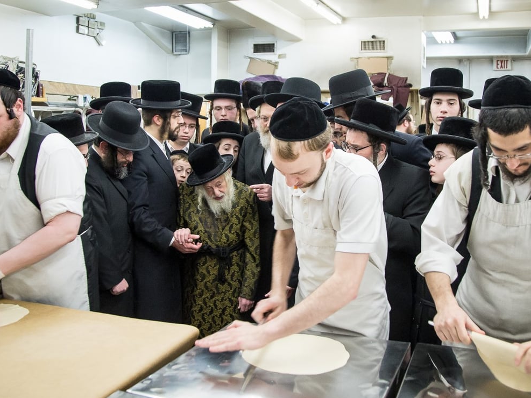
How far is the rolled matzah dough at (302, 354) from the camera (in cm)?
154.1
